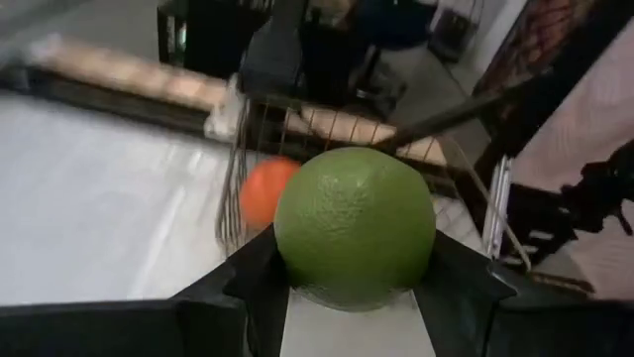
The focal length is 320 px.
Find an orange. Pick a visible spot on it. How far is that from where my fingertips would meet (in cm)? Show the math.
Where the fingertips would meet: at (350, 237), depth ≈ 11.0 cm
Orange: at (269, 177), depth ≈ 31.8 cm
Ahead = object depth - fingertip depth = 31.8 - 11.0 = 20.8 cm
Right of the fingertips ≈ -6.0 cm
Down from the fingertips ≈ -2.4 cm
Distance = √(ahead² + right² + down²) = √(20.8² + (-6.0)² + (-2.4)²) = 21.8 cm
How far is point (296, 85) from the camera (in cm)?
41.7
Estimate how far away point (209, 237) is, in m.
0.37
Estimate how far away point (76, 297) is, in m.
0.28
